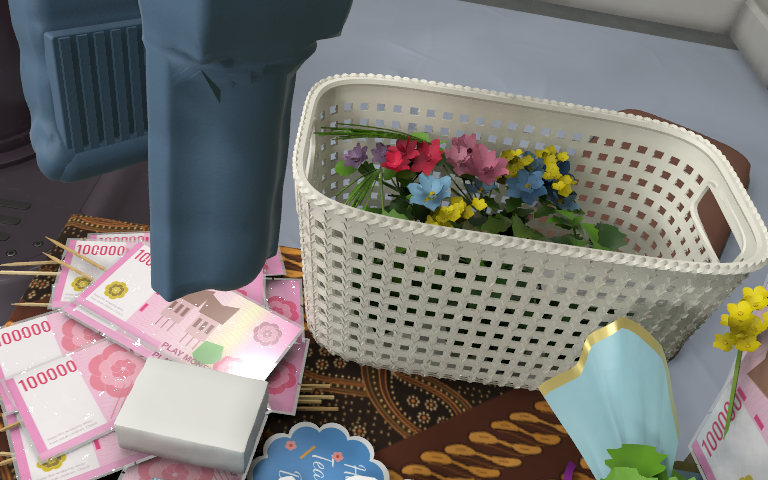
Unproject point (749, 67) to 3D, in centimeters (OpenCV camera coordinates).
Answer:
(85.2, -40.2, 169.8)

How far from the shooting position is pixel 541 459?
475 mm

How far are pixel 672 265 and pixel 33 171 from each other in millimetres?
593

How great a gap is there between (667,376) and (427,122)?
0.895 feet

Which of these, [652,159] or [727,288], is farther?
[652,159]

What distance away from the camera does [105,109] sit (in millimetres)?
207

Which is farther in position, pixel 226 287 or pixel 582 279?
pixel 582 279

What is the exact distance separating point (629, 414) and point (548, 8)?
1576 millimetres

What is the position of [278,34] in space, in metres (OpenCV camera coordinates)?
(-0.021, -0.042, 0.147)

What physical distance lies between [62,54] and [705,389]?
2.957 feet

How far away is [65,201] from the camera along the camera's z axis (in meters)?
0.69

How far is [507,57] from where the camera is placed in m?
1.53

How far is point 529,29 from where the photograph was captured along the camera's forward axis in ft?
5.45

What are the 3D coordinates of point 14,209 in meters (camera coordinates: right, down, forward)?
(-0.338, -0.028, 0.666)

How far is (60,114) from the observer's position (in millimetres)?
200

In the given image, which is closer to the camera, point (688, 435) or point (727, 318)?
point (727, 318)

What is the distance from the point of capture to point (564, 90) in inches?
57.52

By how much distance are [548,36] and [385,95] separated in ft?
4.07

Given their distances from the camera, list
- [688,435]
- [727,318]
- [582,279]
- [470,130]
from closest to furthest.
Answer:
[727,318]
[582,279]
[470,130]
[688,435]

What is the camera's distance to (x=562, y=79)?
1496 millimetres

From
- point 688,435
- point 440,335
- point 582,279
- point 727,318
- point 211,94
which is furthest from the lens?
point 688,435

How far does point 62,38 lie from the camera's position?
189 millimetres
